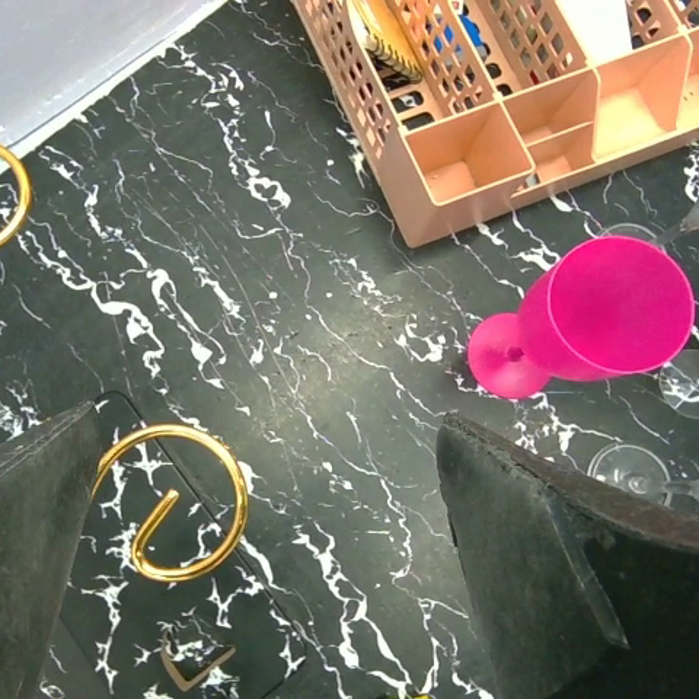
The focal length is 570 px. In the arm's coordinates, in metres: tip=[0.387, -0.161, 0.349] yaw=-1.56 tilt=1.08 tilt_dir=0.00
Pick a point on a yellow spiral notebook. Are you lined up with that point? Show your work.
Yellow spiral notebook: pixel (377, 29)
Spot straight below the gripper: (265, 460)
Error right in the image ~ 0.092 m
Error up in the image ~ 0.345 m
Image right, in the arm's axes = (cos(yaw), sin(yaw)) = (cos(-1.56), sin(-1.56)) = (0.011, -1.000)
Image up, in the arm's axes = (-sin(yaw), cos(yaw)) = (1.000, 0.011)
Move = error right * image right + error up * image up = 0.092 * (0.011, -1.000) + 0.345 * (1.000, 0.011) = (0.346, -0.088) m
Target = tip + move = (0.387, -0.161) + (0.346, -0.088) = (0.733, -0.249) m
Distance to move = sqrt(0.346**2 + (-0.088)**2) = 0.357 m
Lined up (within 0.02 m)? 0.357 >= 0.02, so no
